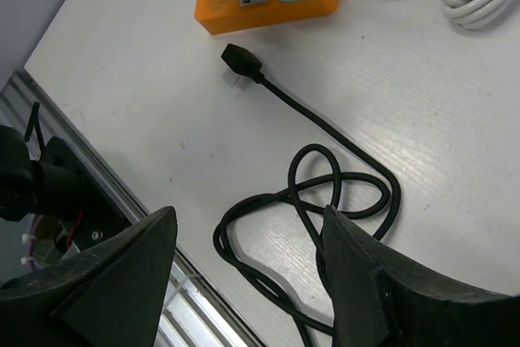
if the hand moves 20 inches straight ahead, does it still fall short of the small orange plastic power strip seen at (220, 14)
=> no
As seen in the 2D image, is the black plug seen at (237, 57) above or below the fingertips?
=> above
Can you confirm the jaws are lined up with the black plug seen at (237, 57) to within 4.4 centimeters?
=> no
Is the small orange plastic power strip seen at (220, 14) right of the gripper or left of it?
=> left
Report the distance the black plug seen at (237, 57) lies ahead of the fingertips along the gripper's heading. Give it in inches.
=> 9.8 inches
